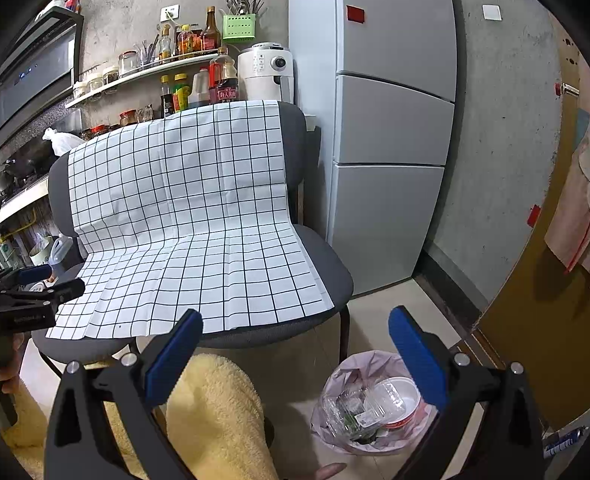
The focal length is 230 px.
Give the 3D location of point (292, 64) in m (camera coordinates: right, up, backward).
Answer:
(-0.008, 0.705, -0.737)

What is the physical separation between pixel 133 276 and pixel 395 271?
1.03 meters

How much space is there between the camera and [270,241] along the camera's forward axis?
0.58 metres

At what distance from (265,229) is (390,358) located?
486 millimetres

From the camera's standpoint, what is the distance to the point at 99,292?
40.7 centimetres

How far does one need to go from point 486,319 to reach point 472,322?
11.0 cm

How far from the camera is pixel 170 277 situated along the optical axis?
452 mm

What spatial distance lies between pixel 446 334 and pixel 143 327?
1093 millimetres

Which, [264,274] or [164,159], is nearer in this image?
[264,274]

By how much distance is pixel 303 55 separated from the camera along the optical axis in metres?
0.67

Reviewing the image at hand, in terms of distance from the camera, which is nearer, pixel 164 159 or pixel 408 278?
pixel 164 159

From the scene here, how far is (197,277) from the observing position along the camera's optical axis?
463 millimetres

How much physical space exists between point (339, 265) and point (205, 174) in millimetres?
421

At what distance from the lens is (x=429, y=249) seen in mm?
1033

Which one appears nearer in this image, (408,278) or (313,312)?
(313,312)

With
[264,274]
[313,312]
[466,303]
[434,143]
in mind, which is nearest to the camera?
[313,312]

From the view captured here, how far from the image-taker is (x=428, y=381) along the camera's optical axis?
0.211ft

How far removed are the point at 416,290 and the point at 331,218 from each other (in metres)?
0.66

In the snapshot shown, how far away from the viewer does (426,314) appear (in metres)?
0.91

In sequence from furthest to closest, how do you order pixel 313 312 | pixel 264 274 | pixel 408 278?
pixel 408 278 → pixel 264 274 → pixel 313 312

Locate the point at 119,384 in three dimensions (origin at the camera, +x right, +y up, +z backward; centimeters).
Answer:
(-5.9, -4.8, -4.9)

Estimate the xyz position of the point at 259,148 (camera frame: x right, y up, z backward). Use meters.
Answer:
(-0.095, 0.250, -0.592)

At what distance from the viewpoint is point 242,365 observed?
0.75 metres
